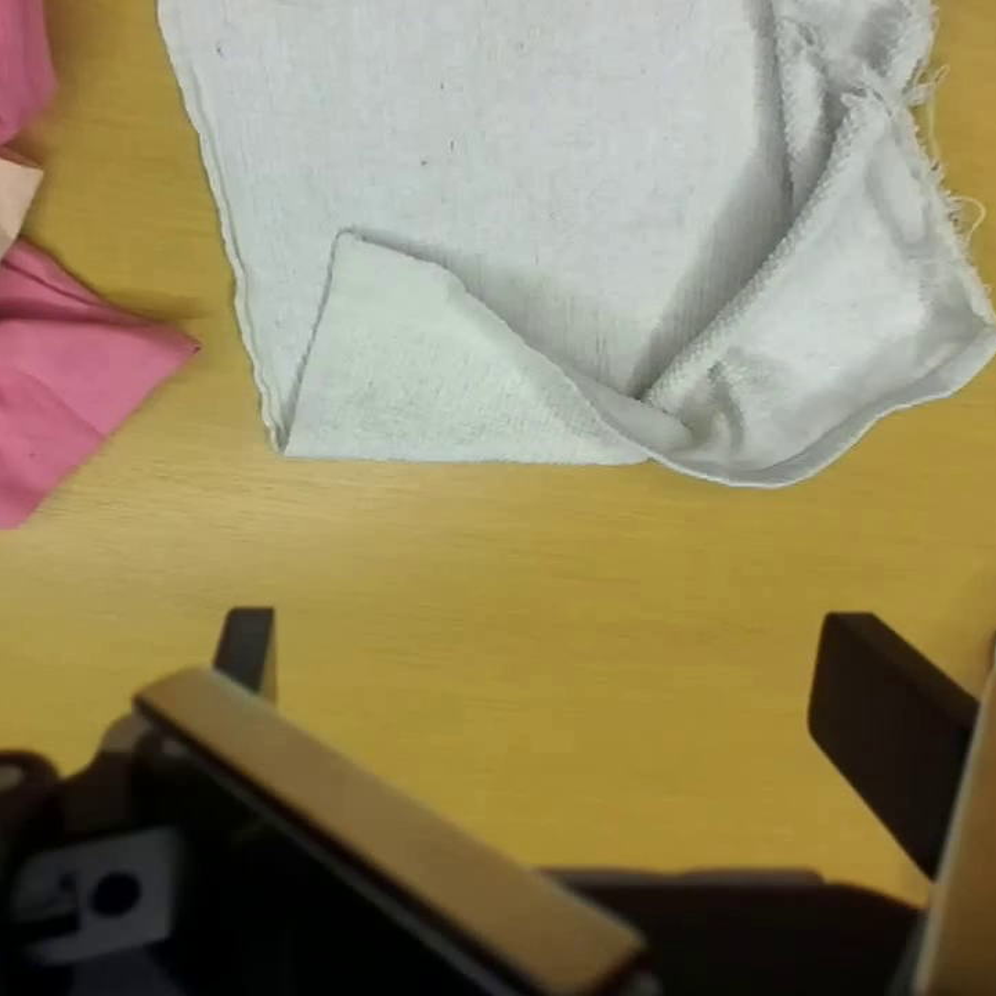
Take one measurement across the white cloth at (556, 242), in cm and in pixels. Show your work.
Real size ≈ 35.9 cm
Edges: (226, 242), (960, 242)
Apparent size = 960 - 226 = 734 px
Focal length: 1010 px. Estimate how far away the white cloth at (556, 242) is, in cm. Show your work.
Depth = focal length * real size / apparent size = 1010 * 35.9 / 734 = 49.4 cm
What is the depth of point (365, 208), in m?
0.500
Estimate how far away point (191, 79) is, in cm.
46.0
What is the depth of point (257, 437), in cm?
56.7
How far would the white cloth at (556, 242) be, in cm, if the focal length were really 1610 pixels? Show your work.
Depth = focal length * real size / apparent size = 1610 * 35.9 / 734 = 78.7 cm
